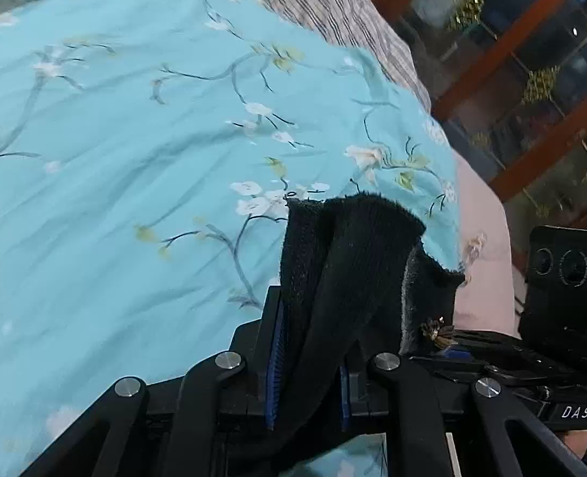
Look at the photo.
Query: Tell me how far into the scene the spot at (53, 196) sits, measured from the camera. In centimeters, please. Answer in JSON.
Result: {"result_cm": 18.8}
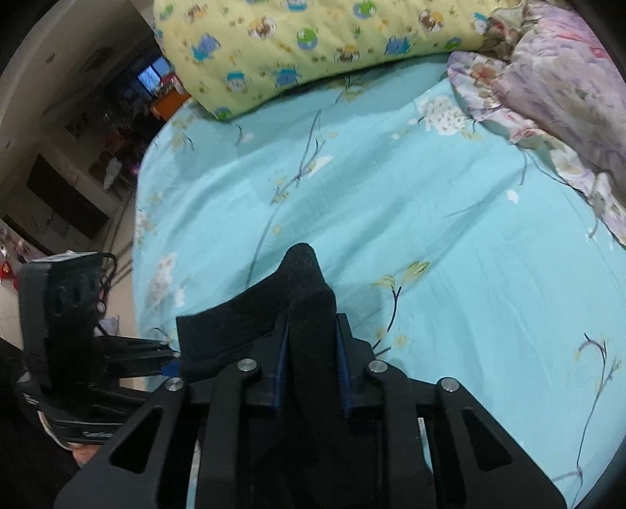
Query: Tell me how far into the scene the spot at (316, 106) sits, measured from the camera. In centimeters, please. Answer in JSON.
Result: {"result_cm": 24.8}
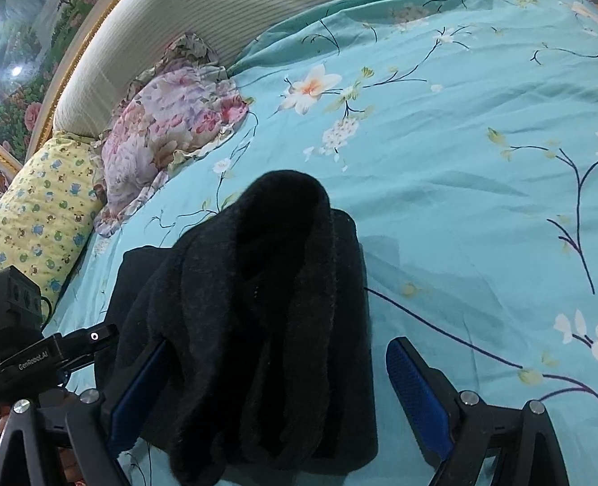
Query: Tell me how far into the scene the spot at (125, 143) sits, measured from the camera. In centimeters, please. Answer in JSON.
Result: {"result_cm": 49.9}
